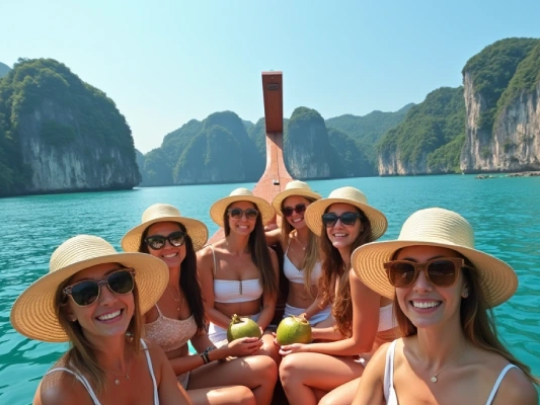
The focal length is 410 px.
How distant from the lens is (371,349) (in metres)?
2.27

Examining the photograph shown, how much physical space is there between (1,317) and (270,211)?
565 centimetres

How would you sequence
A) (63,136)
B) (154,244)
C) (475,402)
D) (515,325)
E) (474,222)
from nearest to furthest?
1. (475,402)
2. (154,244)
3. (515,325)
4. (474,222)
5. (63,136)

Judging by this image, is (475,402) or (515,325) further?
(515,325)

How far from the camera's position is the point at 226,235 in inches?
125

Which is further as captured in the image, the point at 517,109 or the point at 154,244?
the point at 517,109

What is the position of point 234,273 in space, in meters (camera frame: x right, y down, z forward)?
(-0.25, 0.51, 2.95)

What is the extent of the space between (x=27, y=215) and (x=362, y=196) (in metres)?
28.2

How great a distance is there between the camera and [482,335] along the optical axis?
1416 mm

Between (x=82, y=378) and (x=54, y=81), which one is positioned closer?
(x=82, y=378)

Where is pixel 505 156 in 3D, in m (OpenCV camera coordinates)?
(38.78, -7.61, 69.23)

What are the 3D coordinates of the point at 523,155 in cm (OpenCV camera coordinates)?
(3927, -731, 6511)

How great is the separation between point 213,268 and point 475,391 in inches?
77.3

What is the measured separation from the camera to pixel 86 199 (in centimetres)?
4448

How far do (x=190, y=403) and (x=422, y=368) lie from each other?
1.00m

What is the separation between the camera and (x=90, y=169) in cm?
6821

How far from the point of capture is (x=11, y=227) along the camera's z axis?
19232 millimetres

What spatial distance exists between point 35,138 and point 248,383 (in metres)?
70.9

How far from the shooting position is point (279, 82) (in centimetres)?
566

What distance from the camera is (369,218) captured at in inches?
102

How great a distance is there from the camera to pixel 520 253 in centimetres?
939

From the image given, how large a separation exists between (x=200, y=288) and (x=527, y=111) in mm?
76035

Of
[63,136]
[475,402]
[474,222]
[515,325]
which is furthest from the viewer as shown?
[63,136]
